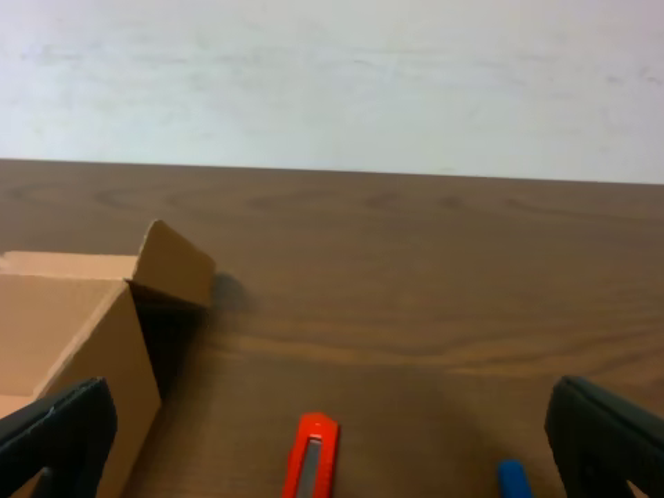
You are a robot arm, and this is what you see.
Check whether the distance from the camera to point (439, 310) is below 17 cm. No
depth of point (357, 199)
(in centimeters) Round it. Somewhere near 54 cm.
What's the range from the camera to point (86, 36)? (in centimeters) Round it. 53 cm from the camera.
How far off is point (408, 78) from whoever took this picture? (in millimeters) Its depth is about 524 mm.
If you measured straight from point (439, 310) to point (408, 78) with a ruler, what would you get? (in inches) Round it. About 12 in apart.
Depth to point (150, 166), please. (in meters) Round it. I'd say 0.61 m.
